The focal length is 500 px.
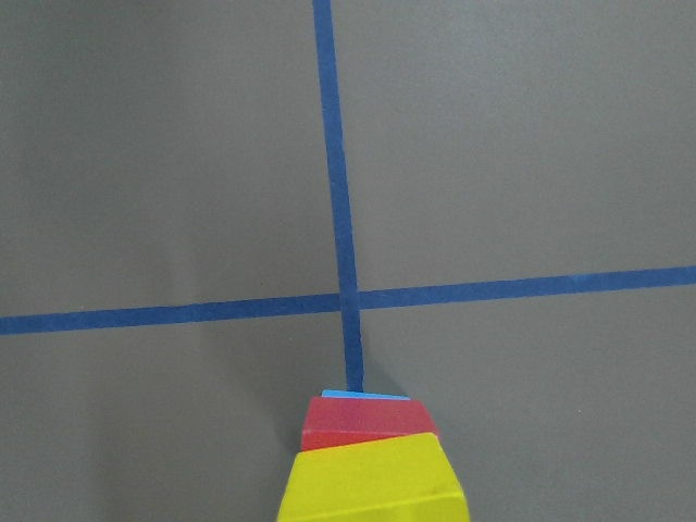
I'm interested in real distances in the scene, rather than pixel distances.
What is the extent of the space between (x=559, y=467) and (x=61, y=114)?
1.107 ft

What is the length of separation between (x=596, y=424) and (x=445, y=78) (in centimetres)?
20.6

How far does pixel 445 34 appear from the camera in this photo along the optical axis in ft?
0.912

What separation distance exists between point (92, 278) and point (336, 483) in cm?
19.3

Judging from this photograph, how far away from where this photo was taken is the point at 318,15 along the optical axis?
27.9 centimetres

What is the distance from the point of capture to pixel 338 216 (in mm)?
278

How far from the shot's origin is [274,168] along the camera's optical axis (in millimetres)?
279

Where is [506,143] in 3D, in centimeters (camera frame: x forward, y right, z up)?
(27.7, 8.7, 6.6)

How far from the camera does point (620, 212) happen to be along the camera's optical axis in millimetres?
275

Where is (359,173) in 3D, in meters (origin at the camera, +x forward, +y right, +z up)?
(0.278, 0.006, 0.049)

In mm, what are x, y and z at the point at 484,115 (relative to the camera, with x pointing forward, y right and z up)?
(277, 75, 81)

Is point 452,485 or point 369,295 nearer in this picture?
point 452,485

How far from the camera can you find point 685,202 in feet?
0.901

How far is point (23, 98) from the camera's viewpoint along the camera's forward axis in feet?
0.926

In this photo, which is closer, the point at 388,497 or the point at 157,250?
the point at 388,497

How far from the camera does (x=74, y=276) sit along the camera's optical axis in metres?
0.281

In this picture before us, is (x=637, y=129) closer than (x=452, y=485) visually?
No

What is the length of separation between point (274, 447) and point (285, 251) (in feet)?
0.354

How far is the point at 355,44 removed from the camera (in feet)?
0.915

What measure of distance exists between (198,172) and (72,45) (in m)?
0.102

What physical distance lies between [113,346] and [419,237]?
180mm
